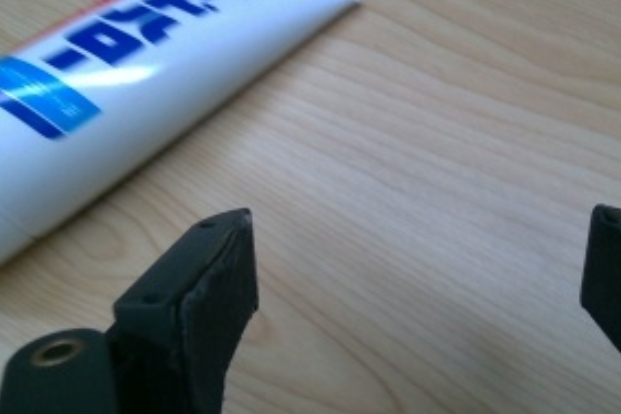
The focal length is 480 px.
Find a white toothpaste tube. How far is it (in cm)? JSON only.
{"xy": [58, 119], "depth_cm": 12.0}
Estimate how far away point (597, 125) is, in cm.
15.8
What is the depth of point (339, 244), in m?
0.140
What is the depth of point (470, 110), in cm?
16.0
